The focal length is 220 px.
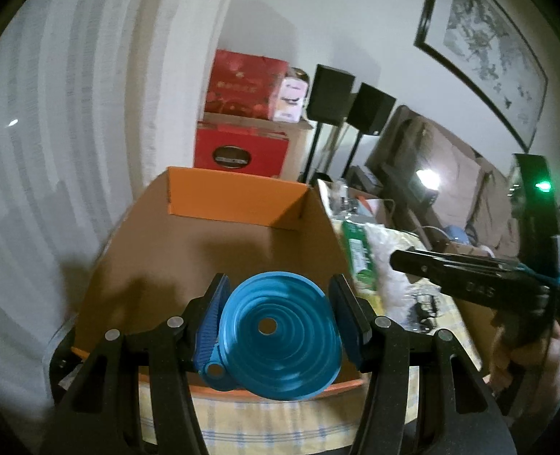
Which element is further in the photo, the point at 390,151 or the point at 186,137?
the point at 390,151

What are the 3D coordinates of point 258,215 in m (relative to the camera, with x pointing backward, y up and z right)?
(-0.378, 0.021, -0.037)

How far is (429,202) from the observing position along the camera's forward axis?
2.338 ft

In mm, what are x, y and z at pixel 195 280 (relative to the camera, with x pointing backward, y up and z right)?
(-282, -71, -113)

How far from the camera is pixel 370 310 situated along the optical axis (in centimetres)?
8.7

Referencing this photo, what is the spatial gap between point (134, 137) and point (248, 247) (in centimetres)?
25.6

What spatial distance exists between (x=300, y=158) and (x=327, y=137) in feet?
1.437

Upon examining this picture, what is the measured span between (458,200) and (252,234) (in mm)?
1178

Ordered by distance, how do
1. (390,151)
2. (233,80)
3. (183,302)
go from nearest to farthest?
(183,302), (233,80), (390,151)

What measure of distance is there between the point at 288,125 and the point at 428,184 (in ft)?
1.873

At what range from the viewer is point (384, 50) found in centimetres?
77.7

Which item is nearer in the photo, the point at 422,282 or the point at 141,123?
the point at 141,123

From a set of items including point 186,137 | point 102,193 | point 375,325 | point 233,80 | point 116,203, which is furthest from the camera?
point 233,80

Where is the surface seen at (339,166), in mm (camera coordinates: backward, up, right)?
(-1206, 346, 335)

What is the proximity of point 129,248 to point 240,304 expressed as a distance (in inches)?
7.77

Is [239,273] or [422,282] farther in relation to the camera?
[422,282]

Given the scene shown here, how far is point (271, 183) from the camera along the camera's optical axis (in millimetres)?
343

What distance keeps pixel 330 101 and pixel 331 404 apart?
85.4cm

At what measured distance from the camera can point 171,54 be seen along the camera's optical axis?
0.740 feet

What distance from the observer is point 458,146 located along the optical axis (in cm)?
91.8

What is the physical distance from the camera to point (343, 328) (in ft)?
0.300

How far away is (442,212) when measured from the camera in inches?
35.71

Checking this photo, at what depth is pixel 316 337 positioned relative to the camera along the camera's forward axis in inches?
3.99
